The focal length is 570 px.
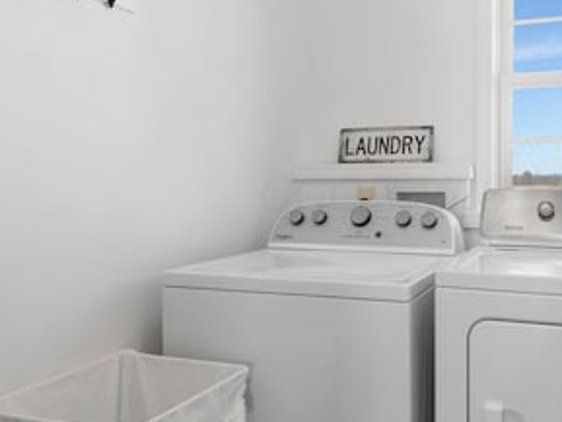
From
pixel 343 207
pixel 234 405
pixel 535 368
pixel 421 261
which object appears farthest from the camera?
pixel 343 207

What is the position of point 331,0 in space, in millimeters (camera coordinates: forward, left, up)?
(2451, -230, 917)

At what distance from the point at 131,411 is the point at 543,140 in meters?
1.71

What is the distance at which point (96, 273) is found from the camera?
62.3 inches

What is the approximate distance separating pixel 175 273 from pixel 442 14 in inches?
56.9

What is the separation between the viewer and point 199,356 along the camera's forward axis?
1.58 m

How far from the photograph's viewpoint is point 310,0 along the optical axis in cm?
250

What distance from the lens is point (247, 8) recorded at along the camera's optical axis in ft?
7.02

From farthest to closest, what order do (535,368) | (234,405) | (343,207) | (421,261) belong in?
1. (343,207)
2. (421,261)
3. (234,405)
4. (535,368)

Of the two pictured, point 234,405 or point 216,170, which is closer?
point 234,405

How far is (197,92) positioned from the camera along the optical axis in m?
1.91

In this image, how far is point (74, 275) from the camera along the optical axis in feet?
5.01

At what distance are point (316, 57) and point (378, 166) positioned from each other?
0.60 metres

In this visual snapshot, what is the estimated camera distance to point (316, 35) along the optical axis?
8.16 ft

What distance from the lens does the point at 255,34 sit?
2.19 m

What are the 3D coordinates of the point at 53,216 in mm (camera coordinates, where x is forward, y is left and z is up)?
(1471, 521, -10)

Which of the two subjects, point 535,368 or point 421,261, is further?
point 421,261

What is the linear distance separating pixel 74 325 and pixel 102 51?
700 millimetres

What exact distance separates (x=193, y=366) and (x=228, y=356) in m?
0.09

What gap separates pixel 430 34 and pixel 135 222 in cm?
136

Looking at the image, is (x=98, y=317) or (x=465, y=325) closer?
(x=465, y=325)

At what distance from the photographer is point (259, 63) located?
2219 mm

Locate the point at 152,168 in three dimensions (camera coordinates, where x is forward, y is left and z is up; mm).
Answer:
(1740, 355, 127)
